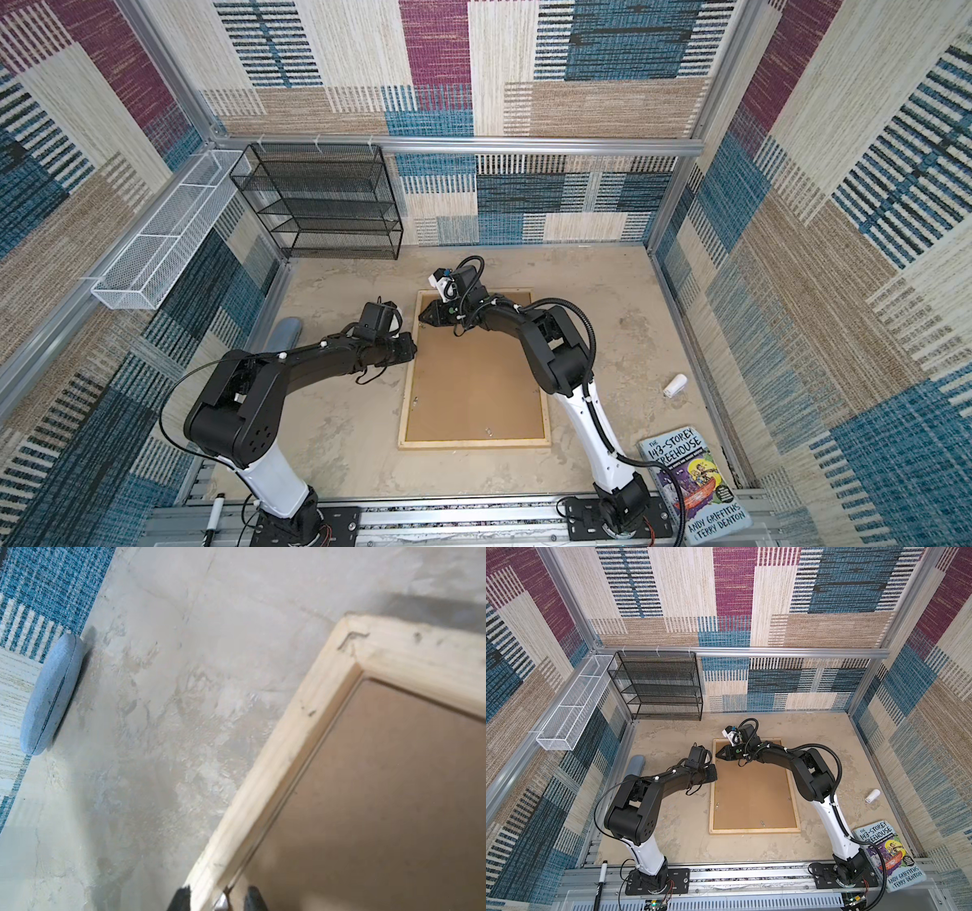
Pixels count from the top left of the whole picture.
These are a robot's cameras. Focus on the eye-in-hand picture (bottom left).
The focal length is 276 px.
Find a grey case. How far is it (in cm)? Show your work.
Pixel: (50, 695)
Opposite edges: (27, 755), (76, 634)
Apparent span = √((76 − 27)² + (755 − 634)²) = 131 px
Actual span ≈ 16.3 cm
Distance = focal length × actual span ÷ apparent span = 276 × 16.3 ÷ 131 = 34.3 cm
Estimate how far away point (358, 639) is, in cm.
9.8
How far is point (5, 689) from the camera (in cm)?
45.5
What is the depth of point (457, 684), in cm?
7.9
